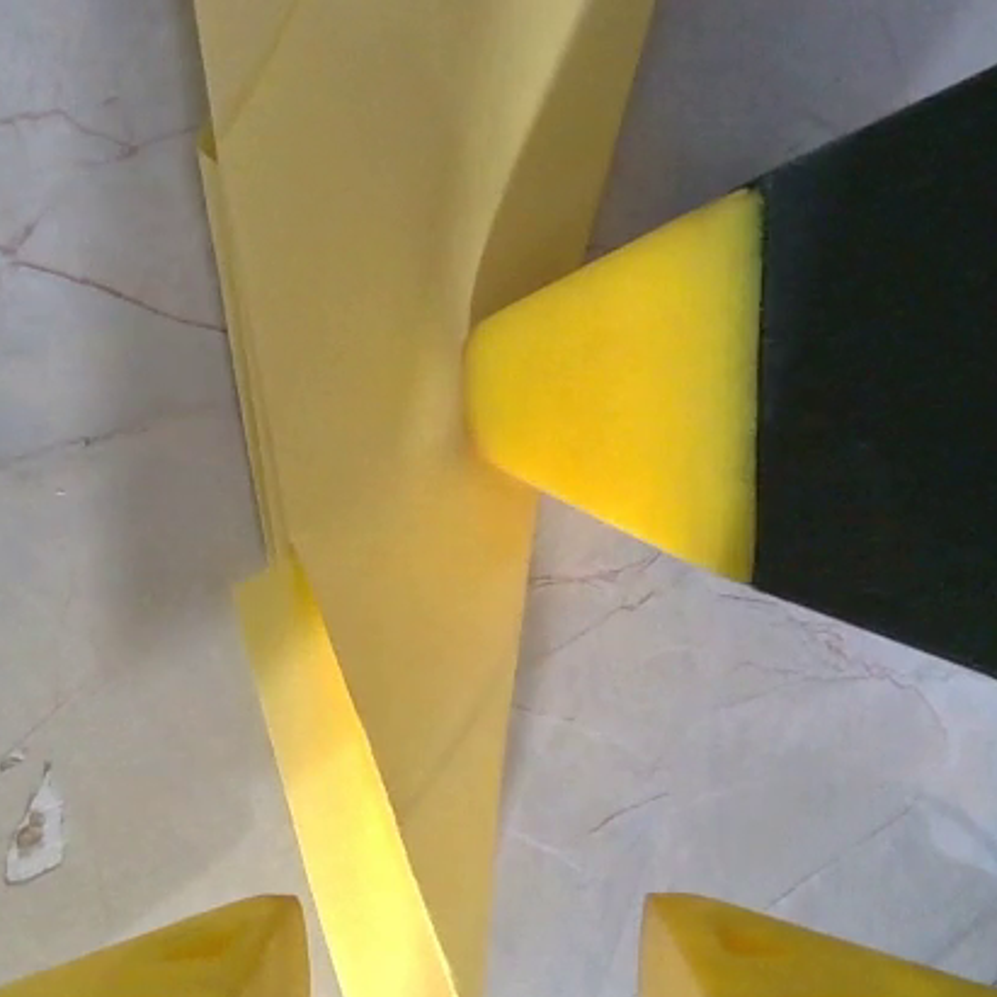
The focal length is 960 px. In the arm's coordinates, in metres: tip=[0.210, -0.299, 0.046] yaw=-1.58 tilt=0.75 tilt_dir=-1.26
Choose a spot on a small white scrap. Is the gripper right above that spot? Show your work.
Small white scrap: pixel (37, 842)
Spot straight below the gripper: (324, 848)
Offset right in the picture: about -0.031 m
Offset up in the picture: about 0.011 m
Picture right, in the arm's axes = (cos(yaw), sin(yaw)) = (cos(-1.58), sin(-1.58)) = (-0.009, -1.000)
Picture up, in the arm's axes = (-sin(yaw), cos(yaw)) = (1.000, -0.009)
Move = offset right * picture right + offset up * picture up = -0.031 * (-0.009, -1.000) + 0.011 * (1.000, -0.009) = (0.011, 0.031) m
Target = tip + move = (0.210, -0.299) + (0.011, 0.031) = (0.221, -0.268) m
Length of the move = sqrt(0.011^2 + 0.031^2) = 0.033 m
Lined up (within 0.02 m)? 0.033 >= 0.02, so no
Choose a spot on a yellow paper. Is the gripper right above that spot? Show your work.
Yellow paper: pixel (406, 171)
Spot straight below the gripper: (324, 848)
Offset right in the picture: about 0.012 m
Offset up in the picture: about 0.075 m
Picture right, in the arm's axes = (cos(yaw), sin(yaw)) = (cos(-1.58), sin(-1.58)) = (-0.009, -1.000)
Picture up, in the arm's axes = (-sin(yaw), cos(yaw)) = (1.000, -0.009)
Move = offset right * picture right + offset up * picture up = 0.012 * (-0.009, -1.000) + 0.075 * (1.000, -0.009) = (0.075, -0.013) m
Target = tip + move = (0.210, -0.299) + (0.075, -0.013) = (0.285, -0.312) m
Length of the move = sqrt(0.075^2 + (-0.013)^2) = 0.076 m
Lined up (within 0.02 m)? 0.076 >= 0.02, so no
